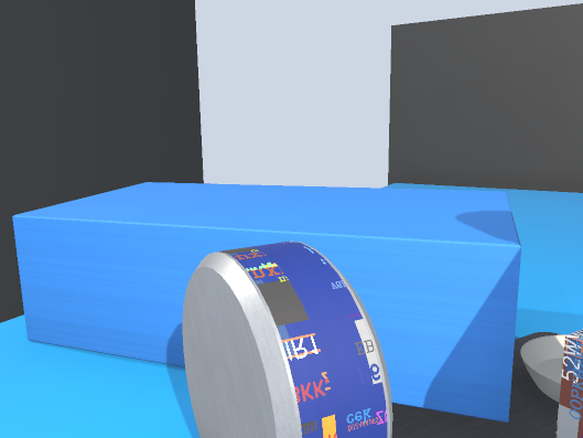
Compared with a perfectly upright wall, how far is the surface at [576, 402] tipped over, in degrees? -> 0°
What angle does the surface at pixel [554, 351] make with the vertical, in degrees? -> 30°
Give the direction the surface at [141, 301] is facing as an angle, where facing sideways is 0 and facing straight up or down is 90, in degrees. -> 0°
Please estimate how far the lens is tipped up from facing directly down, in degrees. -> 78°
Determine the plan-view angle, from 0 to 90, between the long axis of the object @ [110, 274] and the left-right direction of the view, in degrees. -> 18°
